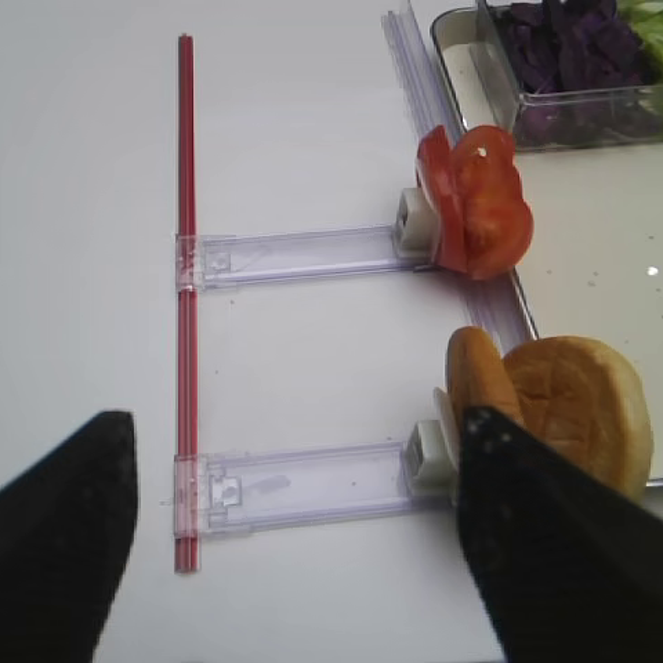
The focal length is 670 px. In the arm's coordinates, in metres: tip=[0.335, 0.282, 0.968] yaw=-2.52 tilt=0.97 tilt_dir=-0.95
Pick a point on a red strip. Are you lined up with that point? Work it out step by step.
Red strip: pixel (185, 546)
Spot straight below the gripper: (291, 635)
Gap right in the picture ≈ -0.049 m
Gap up in the picture ≈ 0.038 m
Picture right, in the arm's axes = (cos(yaw), sin(yaw)) = (cos(-2.52), sin(-2.52)) = (-0.813, -0.582)
Picture up, in the arm's axes = (-sin(yaw), cos(yaw)) = (0.582, -0.813)
Move = gap right × picture right + gap up × picture up = -0.049 × (-0.813, -0.582) + 0.038 × (0.582, -0.813) = (0.062, -0.002) m
New position = tip + move = (0.335, 0.282) + (0.062, -0.002) = (0.397, 0.280) m
Length of the move = √(0.062² + (-0.002)²) = 0.062 m
Lined up (within 0.02 m)? 0.062 ≥ 0.02, so no
